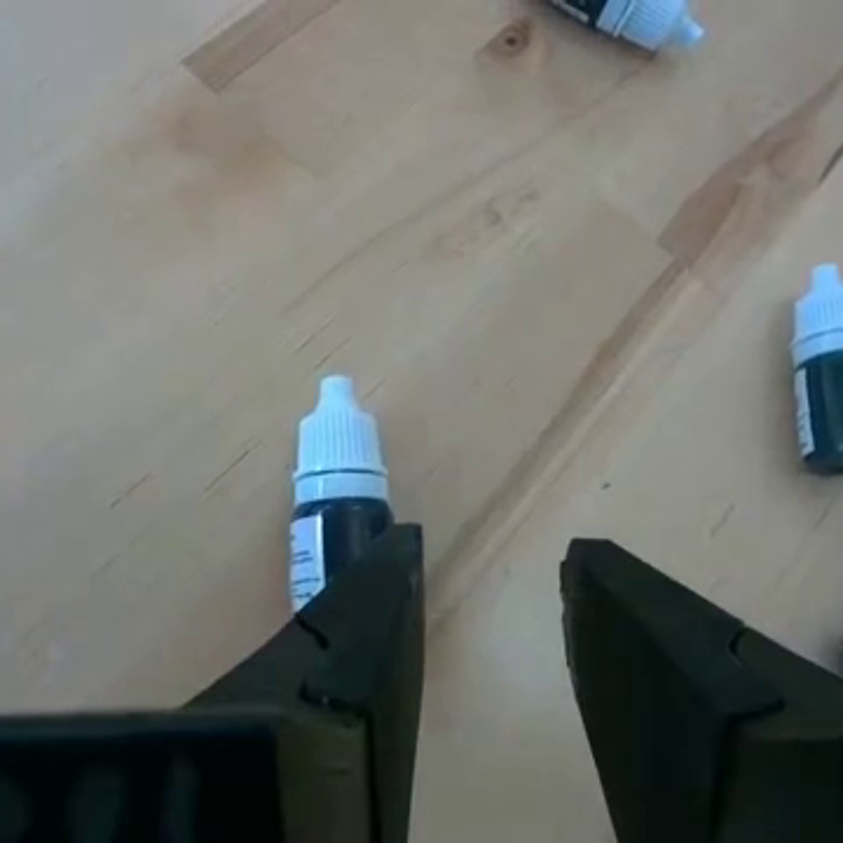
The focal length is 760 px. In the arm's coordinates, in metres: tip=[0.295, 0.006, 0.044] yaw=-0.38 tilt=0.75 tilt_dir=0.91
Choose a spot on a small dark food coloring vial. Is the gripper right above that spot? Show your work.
Small dark food coloring vial: pixel (340, 516)
Where the gripper would land: (432, 603)
Error right in the picture ≈ -0.020 m
Error up in the picture ≈ 0.012 m
Picture right, in the arm's axes = (cos(yaw), sin(yaw)) = (cos(-0.38), sin(-0.38)) = (0.929, -0.371)
Picture up, in the arm's axes = (-sin(yaw), cos(yaw)) = (0.371, 0.929)
Move = error right × picture right + error up × picture up = -0.020 × (0.929, -0.371) + 0.012 × (0.371, 0.929) = (-0.014, 0.019) m
Goal = tip + move = (0.295, 0.006) + (-0.014, 0.019) = (0.281, 0.025) m
Distance to move = √((-0.014)² + 0.019²) = 0.024 m
Lined up (within 0.02 m)? 0.024 ≥ 0.02, so no
